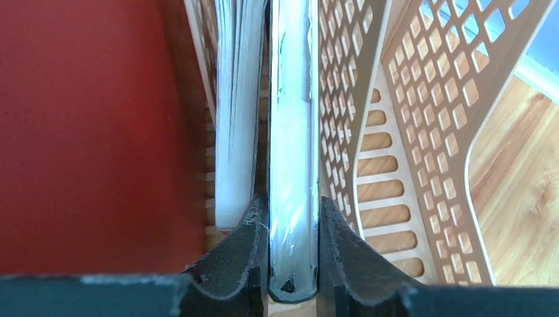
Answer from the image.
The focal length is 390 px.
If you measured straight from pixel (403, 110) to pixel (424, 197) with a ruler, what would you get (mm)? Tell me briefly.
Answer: Looks like 82 millimeters.
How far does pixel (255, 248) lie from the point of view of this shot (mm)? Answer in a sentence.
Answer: It's 94 millimeters away.
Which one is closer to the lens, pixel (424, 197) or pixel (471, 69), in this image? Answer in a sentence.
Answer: Pixel (471, 69) is nearer.
